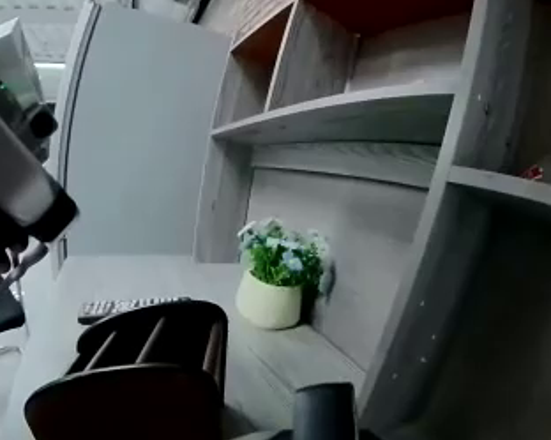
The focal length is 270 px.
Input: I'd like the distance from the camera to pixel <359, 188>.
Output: Approx. 40.9 centimeters
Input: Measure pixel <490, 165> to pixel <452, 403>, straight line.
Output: Approx. 26.4 centimeters
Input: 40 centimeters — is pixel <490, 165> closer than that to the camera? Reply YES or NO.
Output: YES
